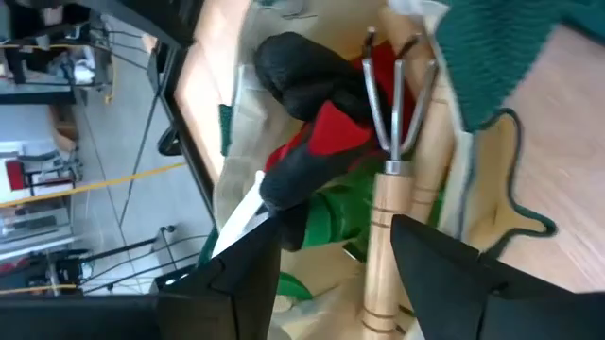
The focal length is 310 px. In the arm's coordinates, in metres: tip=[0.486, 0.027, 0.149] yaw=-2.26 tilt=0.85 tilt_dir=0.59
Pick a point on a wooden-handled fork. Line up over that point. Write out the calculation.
Wooden-handled fork: pixel (389, 189)
Where the gripper would land: (389, 209)
Offset right in the image ≈ -0.001 m
Offset up in the image ≈ 0.009 m
Image right, in the arm's axes = (cos(yaw), sin(yaw)) = (cos(-2.26), sin(-2.26)) = (-0.636, -0.772)
Image up, in the arm's axes = (-sin(yaw), cos(yaw)) = (0.772, -0.636)
Move = offset right × image right + offset up × image up = -0.001 × (-0.636, -0.772) + 0.009 × (0.772, -0.636) = (0.008, -0.005) m
New position = tip + move = (0.486, 0.027) + (0.008, -0.005) = (0.494, 0.022) m
Length of the move = √(0.008² + (-0.005)²) = 0.009 m
Lined up already (within 0.02 m)? 0.009 < 0.02, so yes
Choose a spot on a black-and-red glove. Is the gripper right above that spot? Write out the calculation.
Black-and-red glove: pixel (307, 142)
Where the gripper would land: (389, 209)
Offset right in the image ≈ -0.021 m
Offset up in the image ≈ 0.029 m
Image right, in the arm's axes = (cos(yaw), sin(yaw)) = (cos(-2.26), sin(-2.26)) = (-0.636, -0.772)
Image up, in the arm's axes = (-sin(yaw), cos(yaw)) = (0.772, -0.636)
Move = offset right × image right + offset up × image up = -0.021 × (-0.636, -0.772) + 0.029 × (0.772, -0.636) = (0.036, -0.002) m
New position = tip + move = (0.486, 0.027) + (0.036, -0.002) = (0.522, 0.025) m
Length of the move = √(0.036² + (-0.002)²) = 0.036 m
Lined up (within 0.02 m)? 0.036 ≥ 0.02, so no
